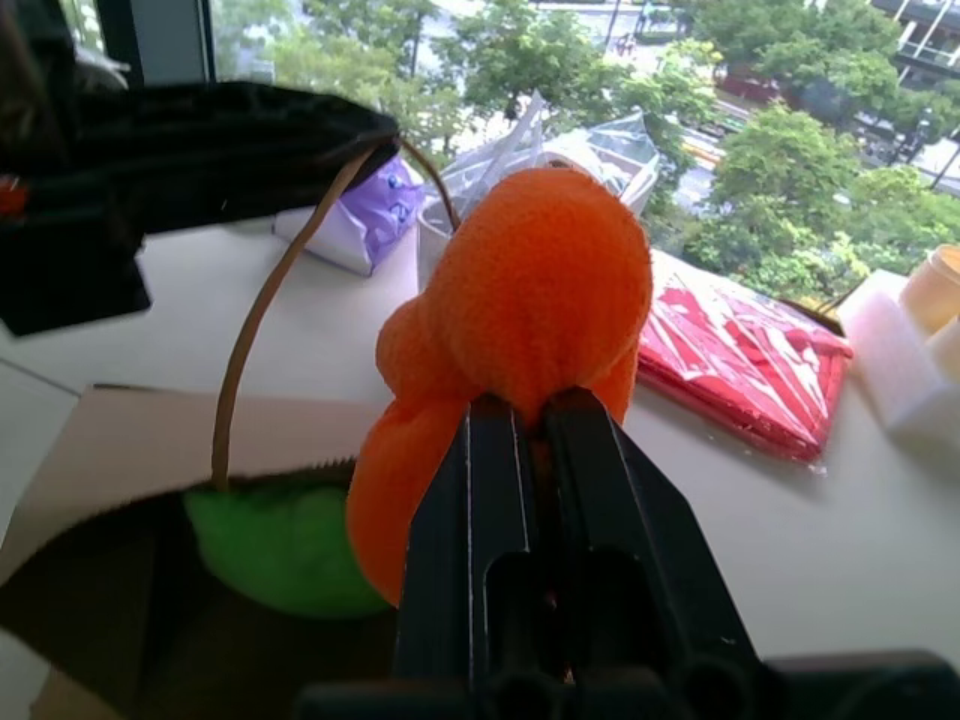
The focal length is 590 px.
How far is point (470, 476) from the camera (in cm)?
7.1
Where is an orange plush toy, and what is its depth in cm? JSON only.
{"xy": [534, 303], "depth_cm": 8.9}
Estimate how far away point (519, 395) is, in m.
0.089
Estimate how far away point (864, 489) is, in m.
0.436
